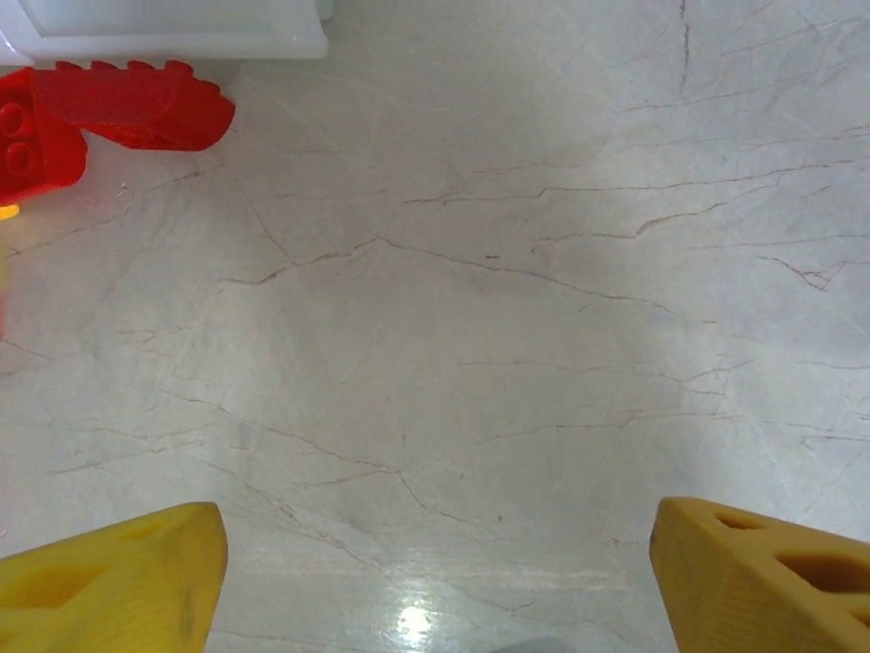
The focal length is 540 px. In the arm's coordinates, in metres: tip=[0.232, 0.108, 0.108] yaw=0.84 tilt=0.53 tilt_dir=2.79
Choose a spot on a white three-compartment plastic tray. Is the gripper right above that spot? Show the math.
White three-compartment plastic tray: pixel (41, 30)
Spot straight below the gripper: (494, 436)
Offset right in the image ≈ -0.154 m
Offset up in the image ≈ 0.144 m
Image right, in the arm's axes = (cos(yaw), sin(yaw)) = (cos(0.84), sin(0.84)) = (0.667, 0.745)
Image up, in the arm's axes = (-sin(yaw), cos(yaw)) = (-0.745, 0.667)
Move = offset right · image right + offset up · image up = -0.154 · (0.667, 0.745) + 0.144 · (-0.745, 0.667) = (-0.210, -0.019) m
New position = tip + move = (0.232, 0.108) + (-0.210, -0.019) = (0.022, 0.089) m
Distance to move = √((-0.210)² + (-0.019)²) = 0.211 m
Lined up (within 0.02 m)? 0.211 ≥ 0.02, so no
